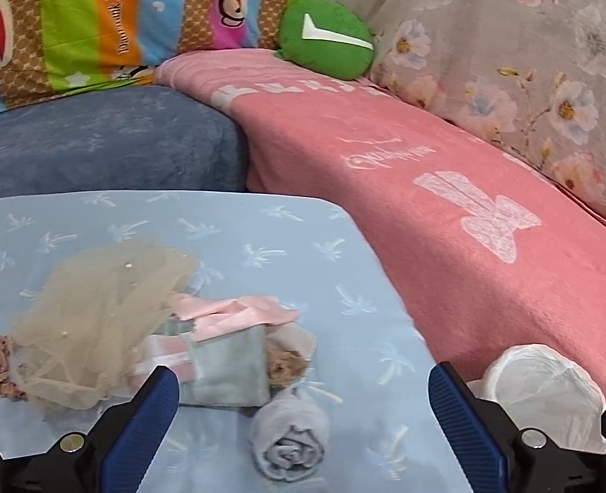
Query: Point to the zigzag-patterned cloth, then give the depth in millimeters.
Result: I can't spot any zigzag-patterned cloth.
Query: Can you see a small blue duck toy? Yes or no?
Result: no
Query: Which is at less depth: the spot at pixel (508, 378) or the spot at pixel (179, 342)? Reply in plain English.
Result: Of the spot at pixel (508, 378) and the spot at pixel (179, 342), the lower depth value goes to the spot at pixel (179, 342).
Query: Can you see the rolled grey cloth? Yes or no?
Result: yes
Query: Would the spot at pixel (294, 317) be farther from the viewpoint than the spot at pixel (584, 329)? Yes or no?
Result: no
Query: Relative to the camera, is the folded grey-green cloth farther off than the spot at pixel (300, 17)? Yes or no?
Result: no
